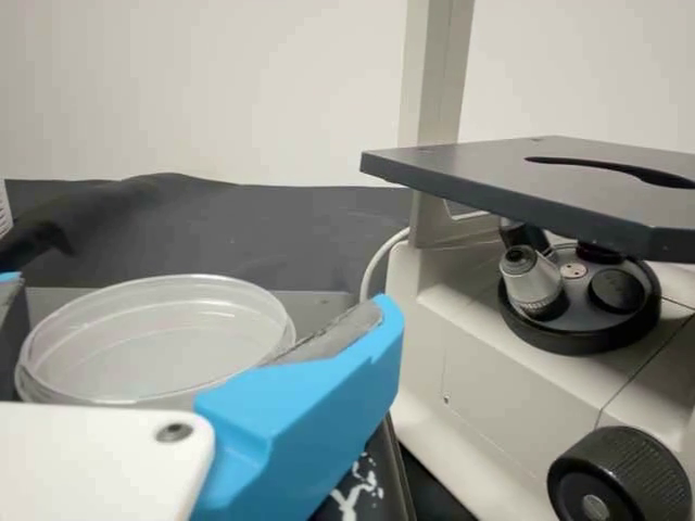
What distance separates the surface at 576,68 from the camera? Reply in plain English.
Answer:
The range from the camera to the surface at 576,68 is 82.4cm.
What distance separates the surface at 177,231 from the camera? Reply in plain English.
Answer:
The range from the camera to the surface at 177,231 is 75.1cm.
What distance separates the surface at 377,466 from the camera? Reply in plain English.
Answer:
The range from the camera to the surface at 377,466 is 14.8cm.
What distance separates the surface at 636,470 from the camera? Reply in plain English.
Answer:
The range from the camera to the surface at 636,470 is 18.7cm.
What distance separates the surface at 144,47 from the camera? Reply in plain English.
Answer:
The range from the camera to the surface at 144,47 is 107.3cm.
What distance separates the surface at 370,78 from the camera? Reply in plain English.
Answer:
The range from the camera to the surface at 370,78 is 107.7cm.
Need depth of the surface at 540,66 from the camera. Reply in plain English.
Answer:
The surface at 540,66 is at a depth of 88.2cm.
